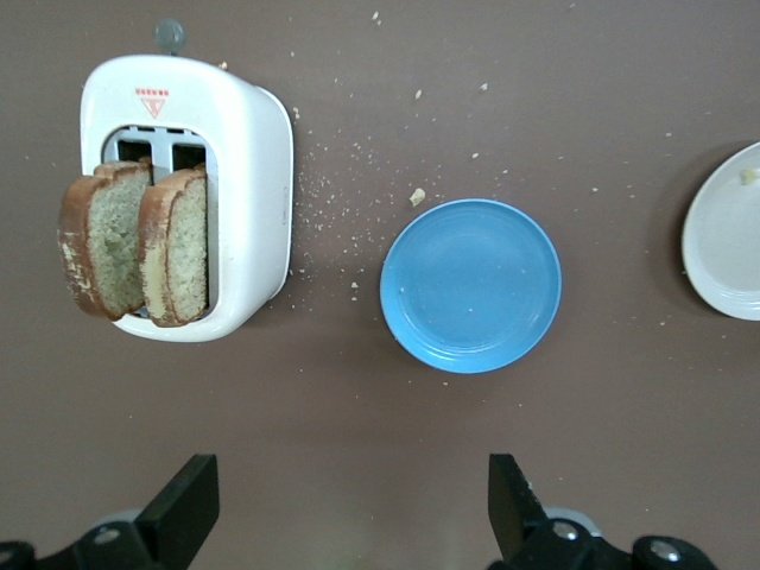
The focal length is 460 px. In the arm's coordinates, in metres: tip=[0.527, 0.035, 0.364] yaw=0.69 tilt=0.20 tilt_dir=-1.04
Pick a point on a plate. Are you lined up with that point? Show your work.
Plate: pixel (470, 282)
Spot straight below the gripper: (384, 258)
Gap right in the image ≈ 0.097 m
Gap up in the image ≈ -0.032 m
Image right, in the arm's axes = (cos(yaw), sin(yaw)) = (cos(0.69), sin(0.69)) = (0.771, 0.637)
Image up, in the arm's axes = (-sin(yaw), cos(yaw)) = (-0.637, 0.771)
Move = gap right · image right + gap up · image up = 0.097 · (0.771, 0.637) + (-0.032) · (-0.637, 0.771) = (0.095, 0.037) m
Goal = tip + move = (0.527, 0.035) + (0.095, 0.037) = (0.622, 0.072) m
Distance to move = √(0.095² + 0.037²) = 0.102 m
Lined up (within 0.02 m)? 0.102 ≥ 0.02, so no
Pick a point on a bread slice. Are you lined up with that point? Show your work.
Bread slice: pixel (101, 202)
Spot straight below the gripper: (384, 258)
Gap right in the image ≈ -0.177 m
Gap up in the image ≈ 0.080 m
Image right, in the arm's axes = (cos(yaw), sin(yaw)) = (cos(0.69), sin(0.69)) = (0.771, 0.637)
Image up, in the arm's axes = (-sin(yaw), cos(yaw)) = (-0.637, 0.771)
Move = gap right · image right + gap up · image up = -0.177 · (0.771, 0.637) + 0.080 · (-0.637, 0.771) = (-0.187, -0.051) m
Goal = tip + move = (0.527, 0.035) + (-0.187, -0.051) = (0.340, -0.016) m
Distance to move = √((-0.187)² + (-0.051)²) = 0.194 m
Lined up (within 0.02 m)? 0.194 ≥ 0.02, so no
